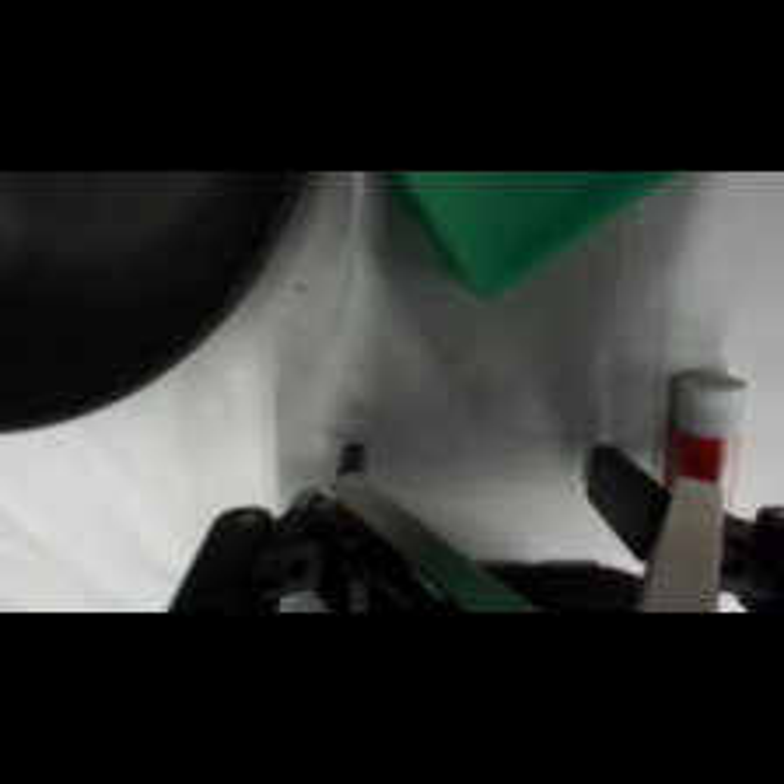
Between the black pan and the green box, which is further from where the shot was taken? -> The black pan
